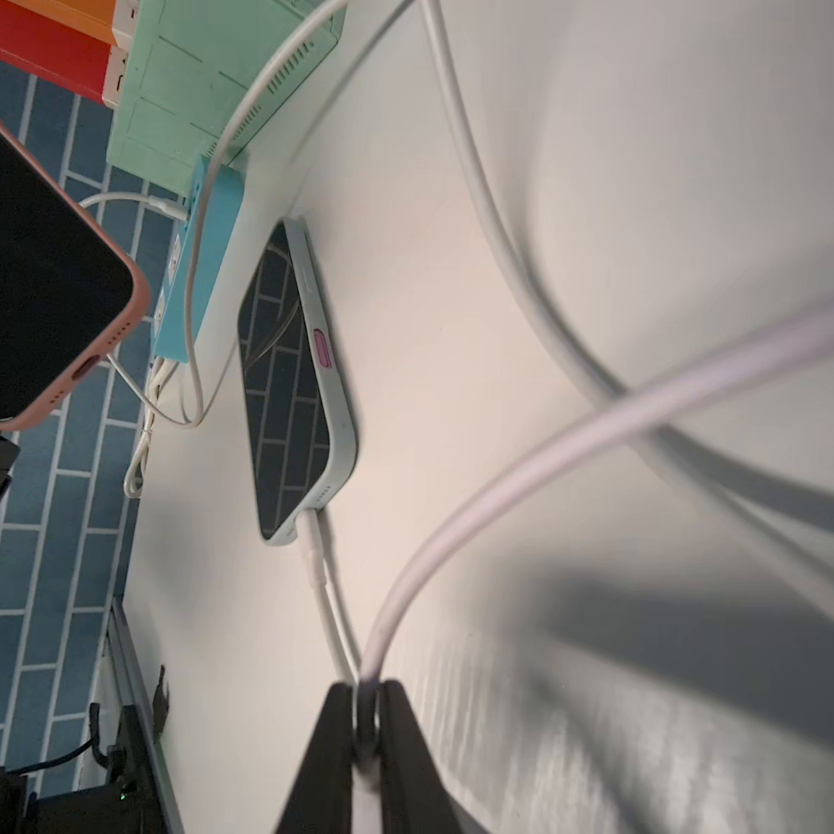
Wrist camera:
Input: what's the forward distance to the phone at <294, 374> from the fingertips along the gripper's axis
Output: 12.7 cm
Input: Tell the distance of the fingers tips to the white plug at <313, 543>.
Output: 8.3 cm
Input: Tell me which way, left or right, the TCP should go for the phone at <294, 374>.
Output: left
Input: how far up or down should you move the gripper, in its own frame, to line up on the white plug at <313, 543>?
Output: 2.6 cm down
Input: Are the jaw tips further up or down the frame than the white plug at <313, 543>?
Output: down
